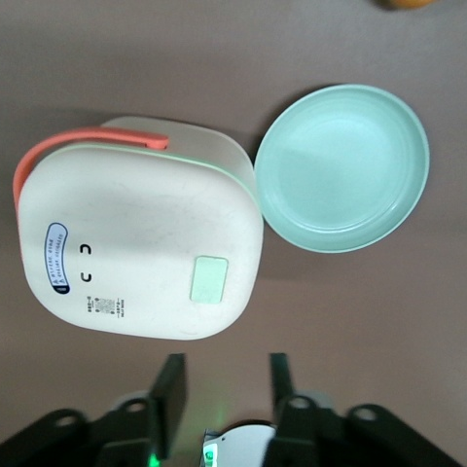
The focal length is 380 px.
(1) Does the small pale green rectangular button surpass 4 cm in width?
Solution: No.
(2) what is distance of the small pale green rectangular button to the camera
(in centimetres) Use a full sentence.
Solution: From where the picture was taken, the small pale green rectangular button is about 29.2 cm away.
